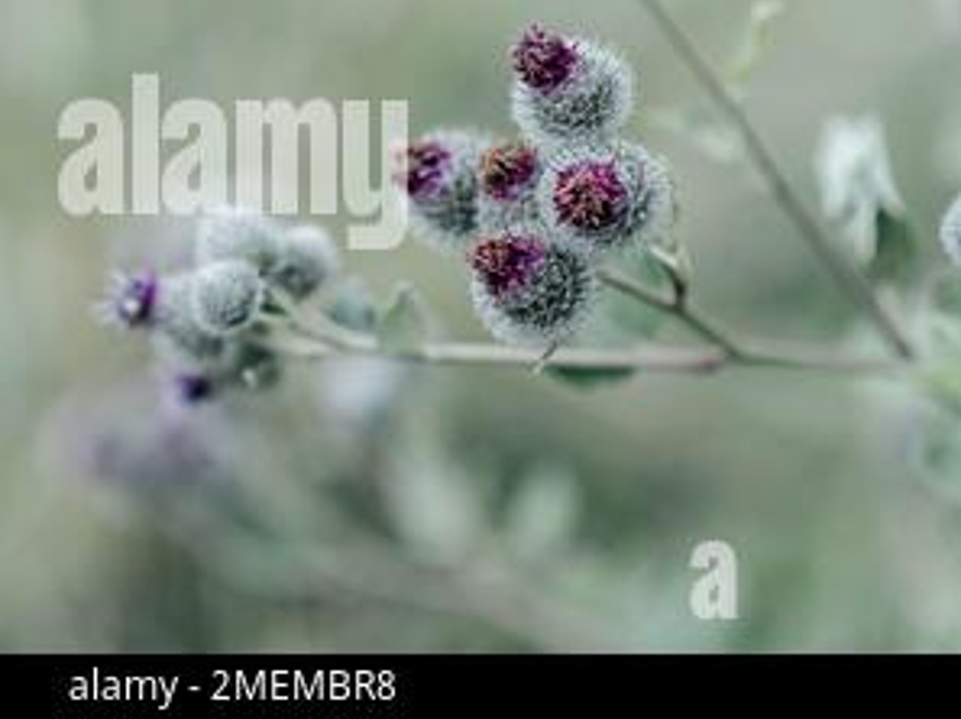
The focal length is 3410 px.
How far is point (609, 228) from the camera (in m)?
0.561
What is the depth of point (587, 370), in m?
0.635
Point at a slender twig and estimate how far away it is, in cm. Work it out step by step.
Location: (584, 357)
Edge pixels: (273, 338), (888, 364)
Size in pixels = √((888 − 273)² + (364 − 338)²) = 616 px
Real size ≈ 11.2 cm
Depth = focal length × real size ÷ size in pixels = 3410 × 11.2 ÷ 616 = 62.0 cm
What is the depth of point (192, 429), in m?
0.816
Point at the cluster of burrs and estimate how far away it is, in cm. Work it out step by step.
Location: (541, 189)
Edge pixels: (493, 335), (590, 43)
Size in pixels = √((590 − 493)² + (335 − 43)²) = 308 px
Real size ≈ 5.1 cm
Depth = focal length × real size ÷ size in pixels = 3410 × 5.1 ÷ 308 = 56.5 cm
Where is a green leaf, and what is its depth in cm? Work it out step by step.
Location: (865, 195)
Edge pixels: (836, 118), (891, 276)
Size in pixels = √((891 − 836)² + (276 − 118)²) = 167 px
Real size ≈ 3.3 cm
Depth = focal length × real size ÷ size in pixels = 3410 × 3.3 ÷ 167 = 67.4 cm
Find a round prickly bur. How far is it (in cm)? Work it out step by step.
Location: (606, 199)
Edge pixels: (538, 202), (671, 192)
Size in pixels = √((671 − 538)² + (202 − 192)²) = 133 px
Real size ≈ 2.2 cm
Depth = focal length × real size ÷ size in pixels = 3410 × 2.2 ÷ 133 = 56.4 cm
